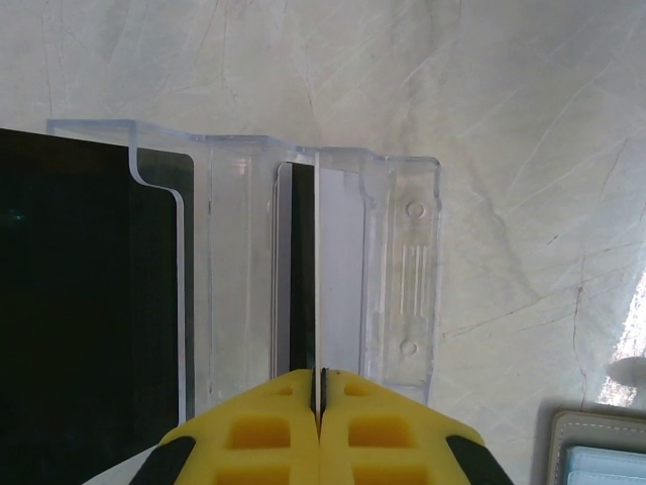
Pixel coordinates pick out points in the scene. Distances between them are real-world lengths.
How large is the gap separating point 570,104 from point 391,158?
0.074 meters

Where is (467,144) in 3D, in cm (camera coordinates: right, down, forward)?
(6.4, -4.2, 16.7)

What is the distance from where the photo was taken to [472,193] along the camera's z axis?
16.8 centimetres

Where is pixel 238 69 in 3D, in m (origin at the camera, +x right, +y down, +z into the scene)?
(-0.037, -0.081, 0.184)

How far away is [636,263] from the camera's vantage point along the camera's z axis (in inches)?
6.21

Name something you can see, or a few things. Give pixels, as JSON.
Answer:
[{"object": "dark card", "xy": [82, 304]}, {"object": "thin credit card", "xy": [317, 263]}, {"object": "clear plastic stand", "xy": [404, 263]}]

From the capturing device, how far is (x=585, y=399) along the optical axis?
166 millimetres

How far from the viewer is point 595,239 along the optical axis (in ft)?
0.525

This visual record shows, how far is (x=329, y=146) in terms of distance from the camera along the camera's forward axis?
17.8 cm

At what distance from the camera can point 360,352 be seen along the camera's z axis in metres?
0.177

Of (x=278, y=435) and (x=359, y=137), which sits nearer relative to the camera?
(x=278, y=435)

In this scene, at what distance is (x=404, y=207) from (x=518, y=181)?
0.048 m

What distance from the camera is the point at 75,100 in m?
0.202

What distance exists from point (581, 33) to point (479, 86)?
0.042m

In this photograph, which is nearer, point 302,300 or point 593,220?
point 302,300

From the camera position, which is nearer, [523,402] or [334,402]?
[334,402]

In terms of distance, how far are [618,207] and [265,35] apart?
16.7cm

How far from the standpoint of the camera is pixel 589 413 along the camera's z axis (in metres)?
0.166
